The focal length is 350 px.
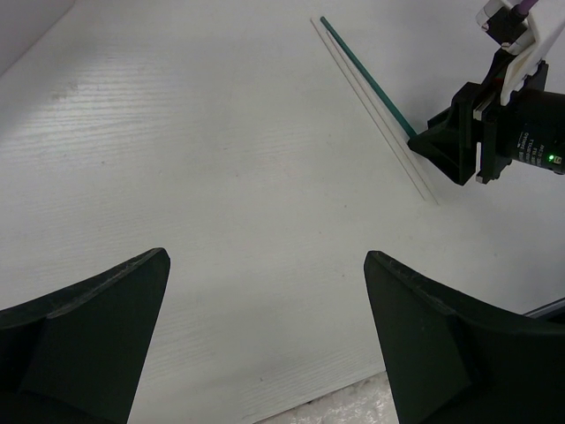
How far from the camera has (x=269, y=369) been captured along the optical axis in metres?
0.338

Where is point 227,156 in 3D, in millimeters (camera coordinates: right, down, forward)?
(-47, -55, 315)

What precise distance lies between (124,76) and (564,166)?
0.353m

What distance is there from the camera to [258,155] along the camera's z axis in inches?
12.79

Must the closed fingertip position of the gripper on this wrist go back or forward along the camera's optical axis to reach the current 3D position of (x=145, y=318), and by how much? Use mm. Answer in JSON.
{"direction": "back", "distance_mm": 24}

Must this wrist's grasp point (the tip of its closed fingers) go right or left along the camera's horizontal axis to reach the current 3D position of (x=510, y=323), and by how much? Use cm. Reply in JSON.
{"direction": "right", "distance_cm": 5.2}

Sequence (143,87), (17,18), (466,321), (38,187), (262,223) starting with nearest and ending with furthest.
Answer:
(466,321) < (17,18) < (38,187) < (143,87) < (262,223)

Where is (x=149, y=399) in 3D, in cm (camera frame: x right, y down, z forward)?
(-11.4, 16.0, 30.0)

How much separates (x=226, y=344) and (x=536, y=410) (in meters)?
0.295

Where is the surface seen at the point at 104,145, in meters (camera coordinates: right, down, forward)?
(-0.142, -0.059, 0.280)

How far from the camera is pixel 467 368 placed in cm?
6.9

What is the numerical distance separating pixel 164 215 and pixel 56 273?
9.5 centimetres

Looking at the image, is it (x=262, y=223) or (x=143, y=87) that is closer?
(x=143, y=87)

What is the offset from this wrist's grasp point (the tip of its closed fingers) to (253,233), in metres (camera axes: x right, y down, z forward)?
(-0.018, -0.001, 0.177)

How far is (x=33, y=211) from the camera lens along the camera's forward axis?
0.867 feet

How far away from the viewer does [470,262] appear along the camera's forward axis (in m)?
0.425

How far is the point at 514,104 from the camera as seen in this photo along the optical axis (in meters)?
0.265

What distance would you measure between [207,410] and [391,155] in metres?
0.316

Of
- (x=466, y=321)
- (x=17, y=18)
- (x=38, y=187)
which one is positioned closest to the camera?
(x=466, y=321)

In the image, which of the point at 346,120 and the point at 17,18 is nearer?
the point at 17,18

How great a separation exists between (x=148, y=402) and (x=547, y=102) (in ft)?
1.327

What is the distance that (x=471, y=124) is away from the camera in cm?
28.3

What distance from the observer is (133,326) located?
0.116 meters

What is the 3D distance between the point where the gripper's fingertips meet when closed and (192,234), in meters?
0.173

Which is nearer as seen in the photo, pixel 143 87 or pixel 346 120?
pixel 143 87

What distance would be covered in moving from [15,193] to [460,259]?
45.6 cm

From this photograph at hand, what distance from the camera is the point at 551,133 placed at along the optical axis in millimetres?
253
